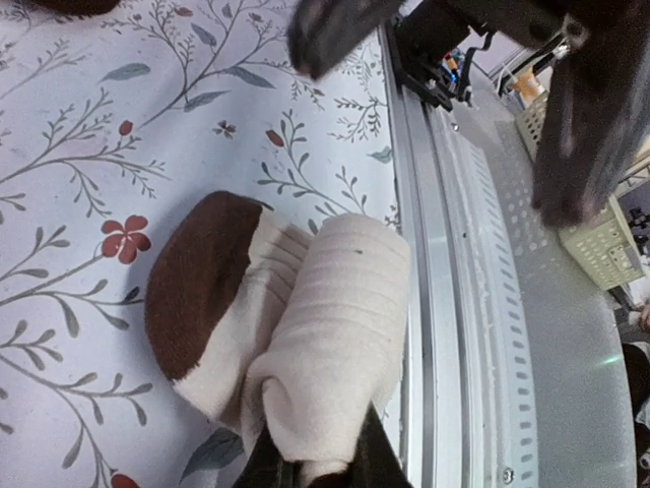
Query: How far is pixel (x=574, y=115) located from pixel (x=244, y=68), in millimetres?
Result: Approximately 163 millimetres.
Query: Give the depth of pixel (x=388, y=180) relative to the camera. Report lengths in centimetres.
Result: It's about 19.8 centimetres away.
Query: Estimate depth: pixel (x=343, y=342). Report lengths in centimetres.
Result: Somewhere near 8.2 centimetres.
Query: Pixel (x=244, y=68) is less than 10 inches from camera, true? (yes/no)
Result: Yes.
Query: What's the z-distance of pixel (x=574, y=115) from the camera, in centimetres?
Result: Pixel (x=574, y=115) sits about 6.2 centimetres away.
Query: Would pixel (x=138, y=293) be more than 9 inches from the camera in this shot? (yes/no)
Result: No.
